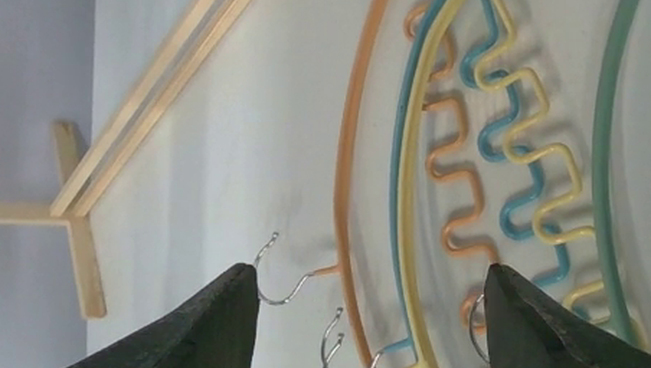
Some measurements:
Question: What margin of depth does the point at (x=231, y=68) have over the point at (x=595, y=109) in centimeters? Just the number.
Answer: 26.1

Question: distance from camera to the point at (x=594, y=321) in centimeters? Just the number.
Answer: 30.0

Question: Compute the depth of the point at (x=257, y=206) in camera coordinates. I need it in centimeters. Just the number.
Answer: 53.5

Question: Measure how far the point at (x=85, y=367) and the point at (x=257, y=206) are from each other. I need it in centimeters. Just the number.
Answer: 44.6

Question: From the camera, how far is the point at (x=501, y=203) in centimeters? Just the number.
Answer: 35.4

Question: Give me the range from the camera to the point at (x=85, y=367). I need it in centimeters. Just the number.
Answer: 8.9

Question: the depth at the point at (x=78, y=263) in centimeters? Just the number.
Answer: 75.7

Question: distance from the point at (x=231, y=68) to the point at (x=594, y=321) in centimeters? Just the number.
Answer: 39.3

